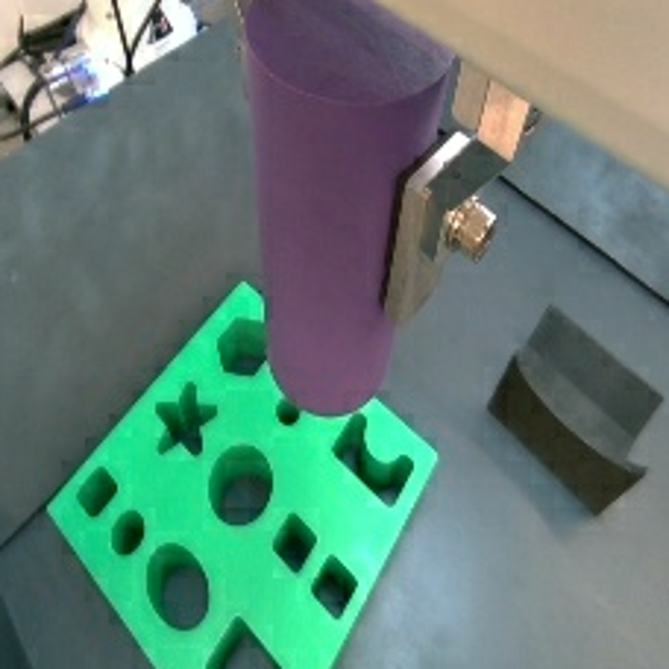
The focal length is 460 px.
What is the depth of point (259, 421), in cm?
40.6
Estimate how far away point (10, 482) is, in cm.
39.9
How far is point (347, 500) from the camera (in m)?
0.376
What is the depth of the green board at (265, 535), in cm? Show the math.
Real size ~ 23.1 cm
Opposite edges: (128, 415), (357, 616)
Apparent size = sqrt((357 - 128)**2 + (616 - 415)**2) = 305 px
Distance from the camera = focal length * real size / apparent size = 460 * 23.1 / 305 = 34.8 cm
